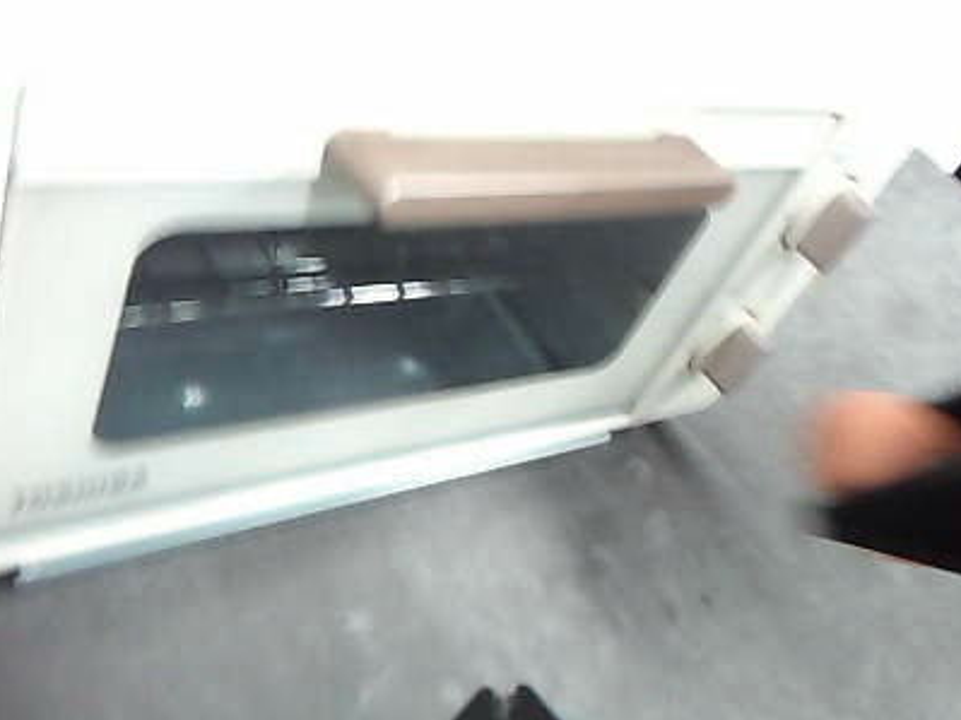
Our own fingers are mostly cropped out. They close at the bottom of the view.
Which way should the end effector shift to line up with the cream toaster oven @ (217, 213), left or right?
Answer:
left
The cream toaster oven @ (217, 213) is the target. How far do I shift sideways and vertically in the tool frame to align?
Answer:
left: 2.9 inches, up: 1.2 inches
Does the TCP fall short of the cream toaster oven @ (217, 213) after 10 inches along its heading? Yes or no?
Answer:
no
